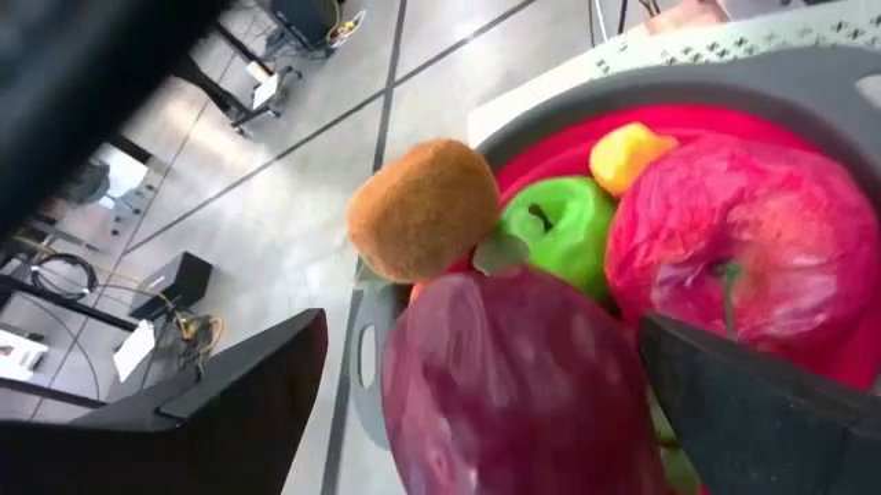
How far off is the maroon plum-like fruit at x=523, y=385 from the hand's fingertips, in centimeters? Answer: Looks like 1.8 centimeters.
